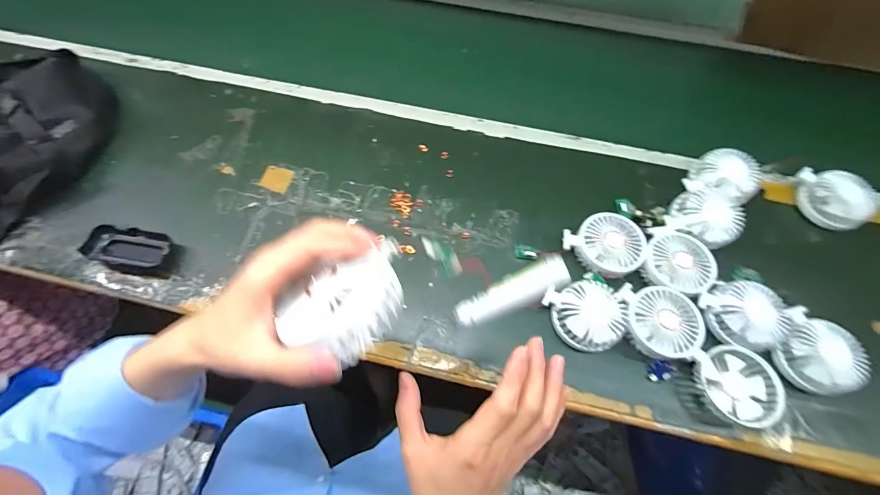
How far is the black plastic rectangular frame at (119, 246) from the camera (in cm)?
53.4
